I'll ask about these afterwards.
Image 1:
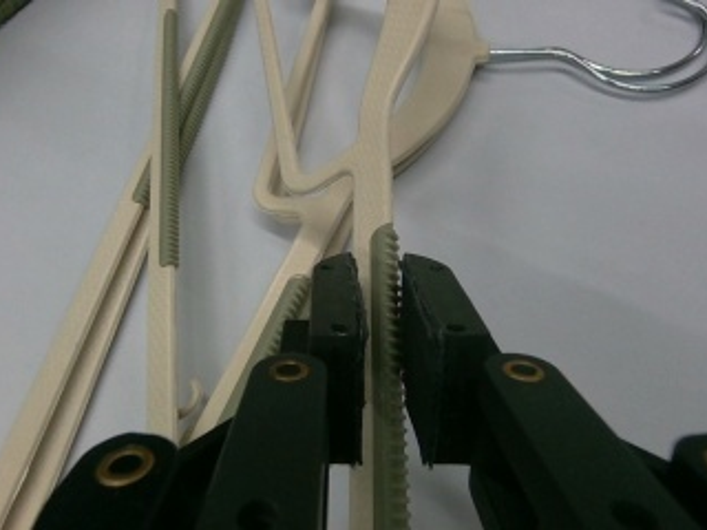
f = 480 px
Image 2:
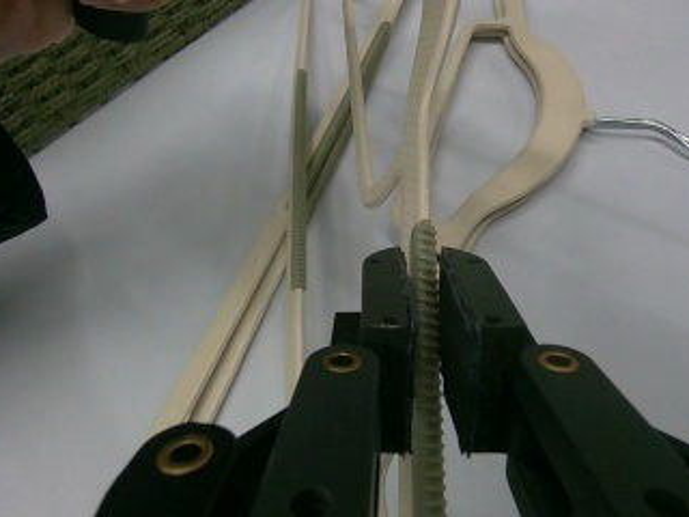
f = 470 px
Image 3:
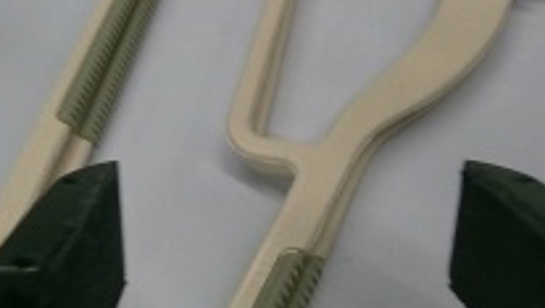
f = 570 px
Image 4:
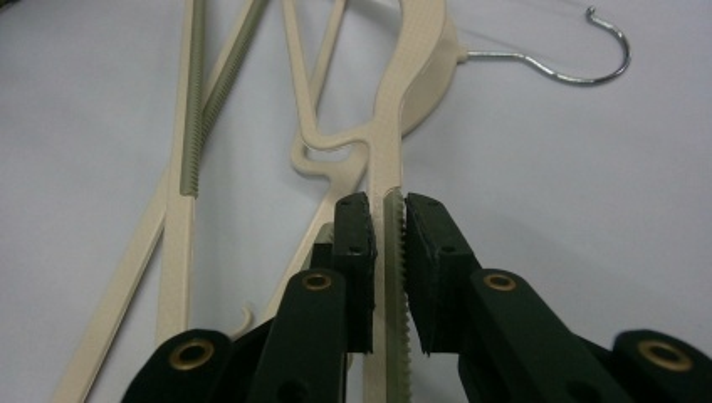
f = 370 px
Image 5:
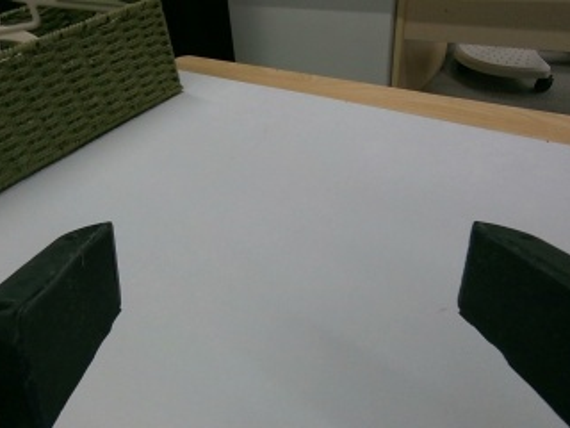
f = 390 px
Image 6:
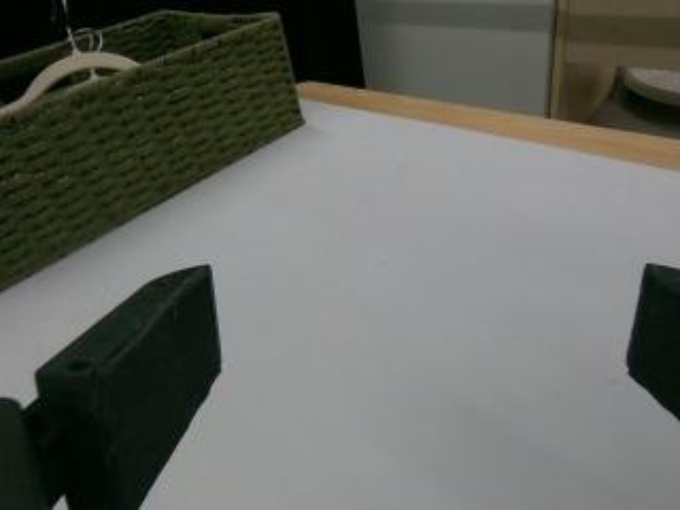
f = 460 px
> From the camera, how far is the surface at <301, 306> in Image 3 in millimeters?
I'd estimate 136 mm.
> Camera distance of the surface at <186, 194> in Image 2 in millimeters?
Around 261 mm.
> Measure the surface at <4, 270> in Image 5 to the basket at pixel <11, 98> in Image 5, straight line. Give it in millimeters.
~179 mm
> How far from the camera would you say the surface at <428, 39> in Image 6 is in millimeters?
The depth is 1559 mm.
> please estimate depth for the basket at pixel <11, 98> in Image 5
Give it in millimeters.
I'd estimate 362 mm.
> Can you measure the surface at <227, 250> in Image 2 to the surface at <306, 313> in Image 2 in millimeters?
About 58 mm.
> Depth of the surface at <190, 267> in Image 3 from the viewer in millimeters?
Somewhere near 147 mm.
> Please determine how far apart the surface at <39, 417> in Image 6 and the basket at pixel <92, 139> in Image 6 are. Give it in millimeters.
Best guess: 398 mm.
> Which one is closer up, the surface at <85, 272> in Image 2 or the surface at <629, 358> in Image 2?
The surface at <629, 358> in Image 2 sits closer.
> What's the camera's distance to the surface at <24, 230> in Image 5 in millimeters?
Around 332 mm.
